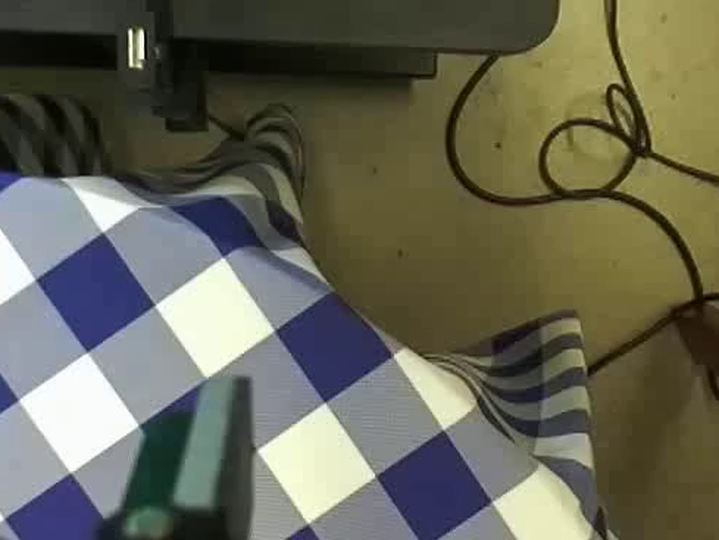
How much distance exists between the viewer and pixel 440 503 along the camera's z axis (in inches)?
20.67

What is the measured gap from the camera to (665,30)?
4.334 feet

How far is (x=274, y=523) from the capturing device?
0.523 meters

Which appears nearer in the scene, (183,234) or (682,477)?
(183,234)

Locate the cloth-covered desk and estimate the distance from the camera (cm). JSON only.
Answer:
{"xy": [81, 411], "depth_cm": 51.8}

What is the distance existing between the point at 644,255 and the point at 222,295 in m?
0.924

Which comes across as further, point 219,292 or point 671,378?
point 671,378

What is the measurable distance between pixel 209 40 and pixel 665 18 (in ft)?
3.069

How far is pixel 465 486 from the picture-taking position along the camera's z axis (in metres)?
0.525

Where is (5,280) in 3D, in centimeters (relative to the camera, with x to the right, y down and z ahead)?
(-17.0, 0.5, 51.3)

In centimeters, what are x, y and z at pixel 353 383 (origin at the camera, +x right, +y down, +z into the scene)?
(-0.3, 5.5, 52.1)

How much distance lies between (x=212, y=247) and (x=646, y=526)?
3.290 ft

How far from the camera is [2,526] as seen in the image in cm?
52.1

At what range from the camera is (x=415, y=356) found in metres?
0.527

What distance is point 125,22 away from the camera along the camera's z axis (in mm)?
495

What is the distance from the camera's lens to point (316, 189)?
51.85 inches

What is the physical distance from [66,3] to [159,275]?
0.440 ft
